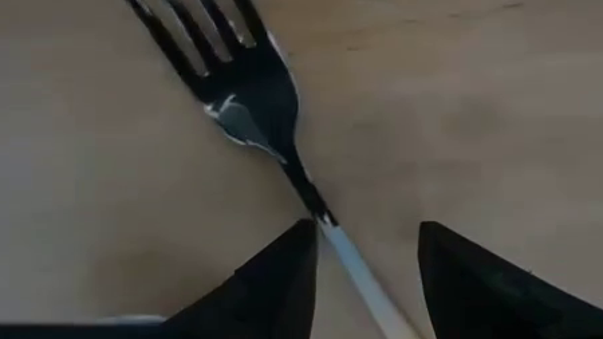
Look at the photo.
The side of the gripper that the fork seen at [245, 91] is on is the left.
